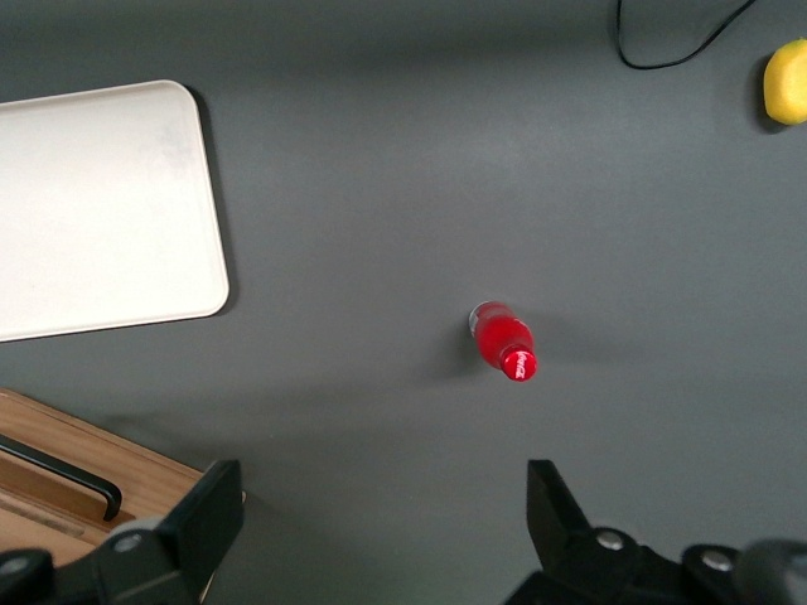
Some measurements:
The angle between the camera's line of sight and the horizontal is 81°.
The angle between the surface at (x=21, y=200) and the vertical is 90°.
